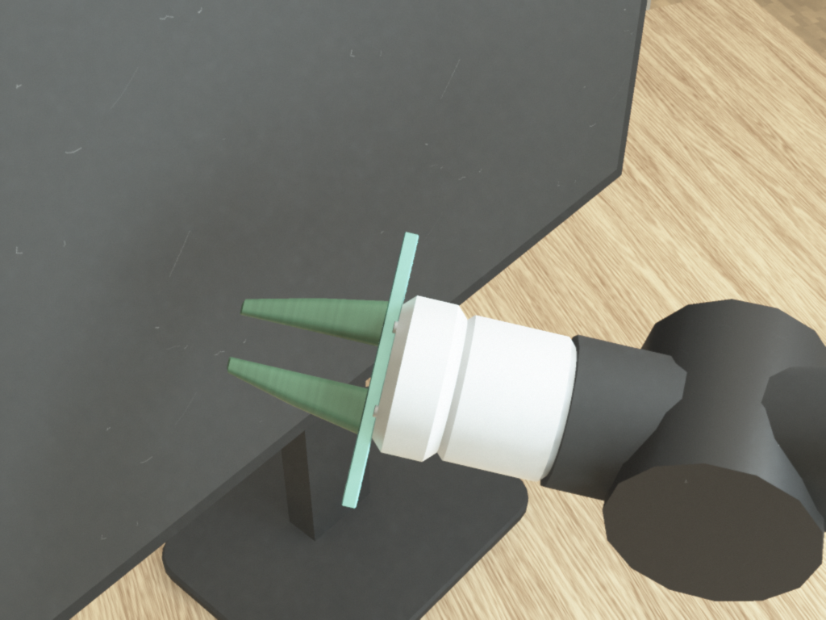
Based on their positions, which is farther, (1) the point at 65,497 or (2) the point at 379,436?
(1) the point at 65,497

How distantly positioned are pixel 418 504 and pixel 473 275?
0.170 m

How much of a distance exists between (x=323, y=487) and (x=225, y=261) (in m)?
0.253

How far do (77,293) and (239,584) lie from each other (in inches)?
13.33

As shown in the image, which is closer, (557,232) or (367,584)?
(367,584)

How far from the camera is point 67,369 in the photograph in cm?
55.2

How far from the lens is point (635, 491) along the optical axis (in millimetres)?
472

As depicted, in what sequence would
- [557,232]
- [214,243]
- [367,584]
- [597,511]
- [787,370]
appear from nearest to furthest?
[787,370]
[214,243]
[367,584]
[597,511]
[557,232]

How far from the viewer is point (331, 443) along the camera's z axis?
0.791 meters

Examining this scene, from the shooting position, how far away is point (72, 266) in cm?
52.5

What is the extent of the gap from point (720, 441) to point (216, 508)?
482 millimetres

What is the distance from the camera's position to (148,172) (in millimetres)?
533

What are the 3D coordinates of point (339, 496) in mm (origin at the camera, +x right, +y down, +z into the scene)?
(-50, 126, 834)

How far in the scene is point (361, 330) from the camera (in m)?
0.502

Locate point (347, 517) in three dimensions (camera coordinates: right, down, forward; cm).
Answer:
(-4.6, 14.4, 85.3)

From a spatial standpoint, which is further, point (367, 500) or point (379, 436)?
point (367, 500)

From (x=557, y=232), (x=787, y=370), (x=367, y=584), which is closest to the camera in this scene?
(x=787, y=370)

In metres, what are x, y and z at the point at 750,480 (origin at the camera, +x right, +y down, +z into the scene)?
(0.123, 0.062, 0.449)

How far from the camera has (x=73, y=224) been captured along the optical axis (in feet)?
1.685

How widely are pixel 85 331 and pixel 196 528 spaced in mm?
328

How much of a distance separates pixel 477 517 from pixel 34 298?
421 mm

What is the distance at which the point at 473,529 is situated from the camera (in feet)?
2.774

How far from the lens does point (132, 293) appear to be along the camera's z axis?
562 millimetres
